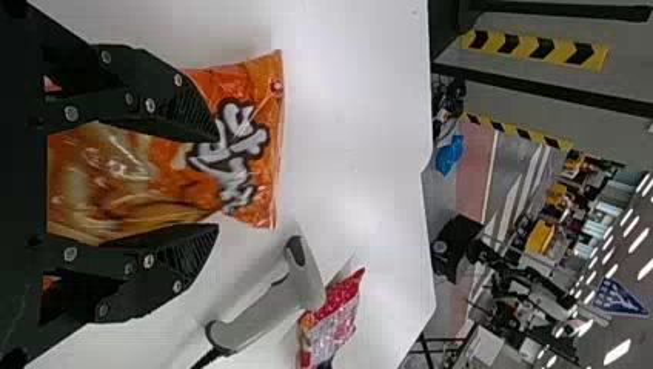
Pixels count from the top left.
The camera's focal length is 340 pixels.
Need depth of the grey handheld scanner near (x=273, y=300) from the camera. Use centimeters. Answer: 40.2 cm.
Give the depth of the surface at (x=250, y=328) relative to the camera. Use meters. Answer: Somewhere near 0.391 m.
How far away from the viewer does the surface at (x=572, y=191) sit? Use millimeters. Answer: 8978 mm.
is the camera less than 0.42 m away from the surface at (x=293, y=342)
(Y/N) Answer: N
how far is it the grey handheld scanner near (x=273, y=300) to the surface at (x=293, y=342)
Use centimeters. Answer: About 29.2 cm, straight-line.
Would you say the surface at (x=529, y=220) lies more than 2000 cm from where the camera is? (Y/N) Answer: N
